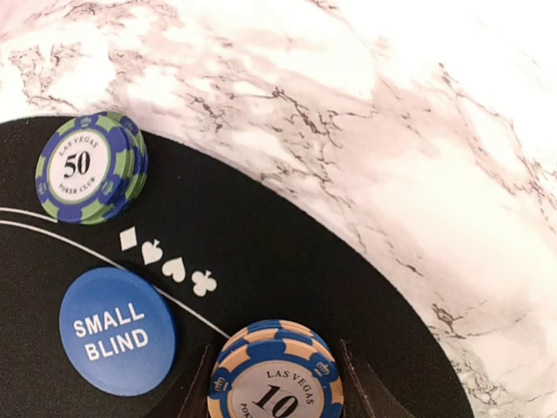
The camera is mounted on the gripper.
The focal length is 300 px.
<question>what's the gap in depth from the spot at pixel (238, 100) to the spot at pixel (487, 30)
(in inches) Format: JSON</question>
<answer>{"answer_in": 1}</answer>
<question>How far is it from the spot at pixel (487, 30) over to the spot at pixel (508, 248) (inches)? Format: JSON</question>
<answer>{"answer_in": 6}</answer>
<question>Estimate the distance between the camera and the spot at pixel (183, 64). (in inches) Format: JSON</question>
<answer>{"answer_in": 5}</answer>
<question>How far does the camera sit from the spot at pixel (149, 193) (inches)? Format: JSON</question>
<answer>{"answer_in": 4}</answer>
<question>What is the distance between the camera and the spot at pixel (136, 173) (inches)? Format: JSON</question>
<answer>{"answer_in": 4}</answer>
